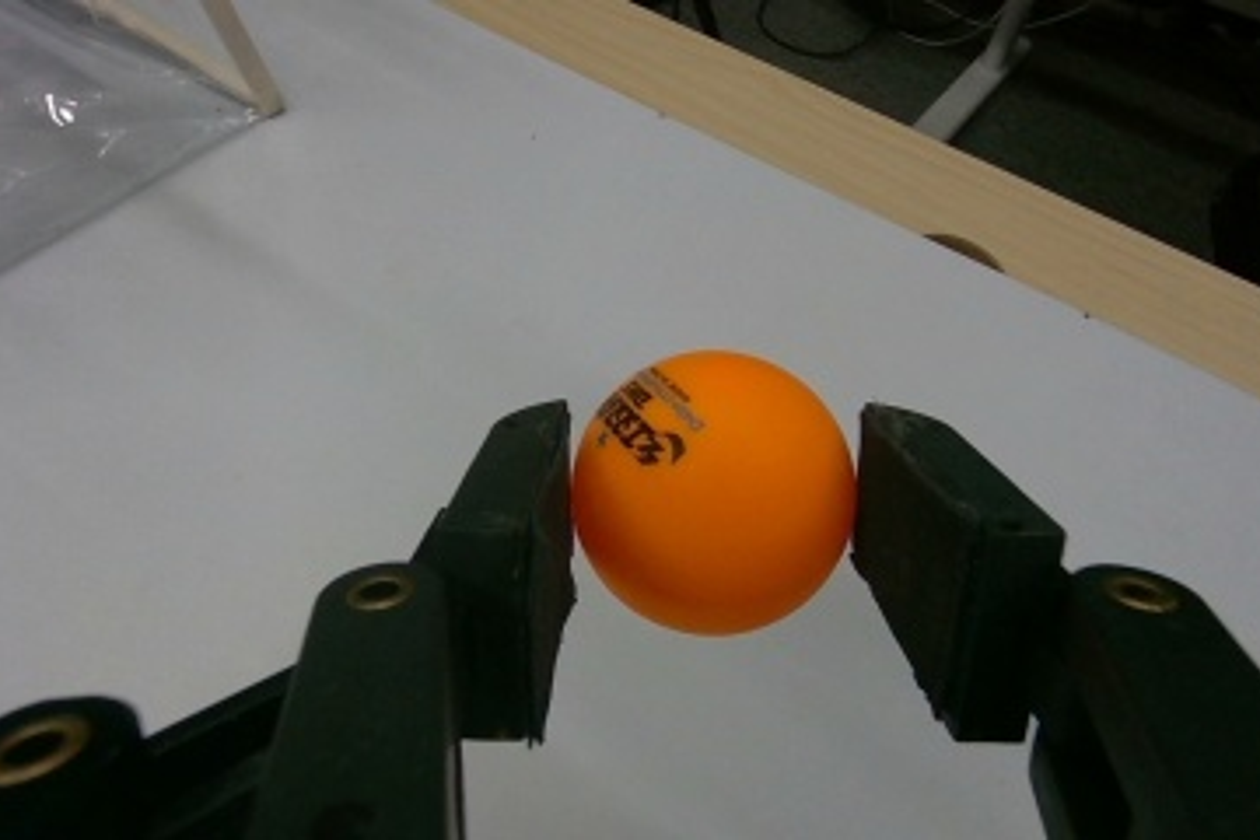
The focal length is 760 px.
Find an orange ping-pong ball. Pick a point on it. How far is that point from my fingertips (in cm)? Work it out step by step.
Where the fingertips would meet: pixel (713, 463), depth ≈ 11.2 cm
Orange ping-pong ball: pixel (712, 491), depth ≈ 8.2 cm
Ahead = object depth - fingertip depth = 8.2 - 11.2 = -3.0 cm
Right of the fingertips ≈ -0.2 cm
Down from the fingertips ≈ 0.1 cm
Distance = sqrt(ahead^2 + right^2 + down^2) = sqrt((-3.0)^2 + (-0.2)^2 + 0.1^2) = 3.0 cm
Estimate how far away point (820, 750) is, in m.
0.205
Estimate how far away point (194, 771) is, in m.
0.063
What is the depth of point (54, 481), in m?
0.234
